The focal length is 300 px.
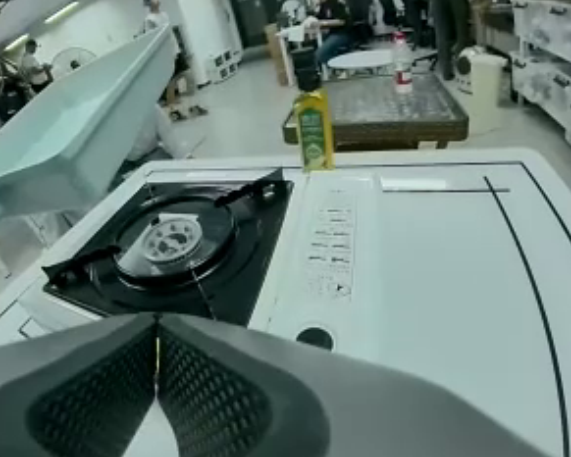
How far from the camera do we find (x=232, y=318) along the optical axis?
21.5cm

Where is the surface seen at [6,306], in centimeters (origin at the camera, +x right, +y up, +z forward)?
(-39.5, -14.3, 31.2)

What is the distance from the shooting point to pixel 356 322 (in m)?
0.211

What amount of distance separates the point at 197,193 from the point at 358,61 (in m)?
1.750

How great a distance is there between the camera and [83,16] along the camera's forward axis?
391.2 cm

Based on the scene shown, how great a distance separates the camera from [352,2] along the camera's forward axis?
344.1cm

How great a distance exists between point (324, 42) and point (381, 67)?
253.8cm

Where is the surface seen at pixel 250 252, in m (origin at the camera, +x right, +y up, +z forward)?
(-0.030, -0.021, 0.270)

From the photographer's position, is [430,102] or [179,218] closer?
[179,218]

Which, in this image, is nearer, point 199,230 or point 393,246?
point 199,230

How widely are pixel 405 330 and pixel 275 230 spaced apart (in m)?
0.154

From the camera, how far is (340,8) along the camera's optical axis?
3.314m

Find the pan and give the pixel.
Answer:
(55,144)

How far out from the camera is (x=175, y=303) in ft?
0.752

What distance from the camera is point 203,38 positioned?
15.330 ft

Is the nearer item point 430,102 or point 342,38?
point 430,102

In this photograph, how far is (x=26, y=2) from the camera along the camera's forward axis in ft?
10.641

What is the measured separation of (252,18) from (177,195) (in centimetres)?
660.9

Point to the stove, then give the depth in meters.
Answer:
[320, 242], 0.270 meters
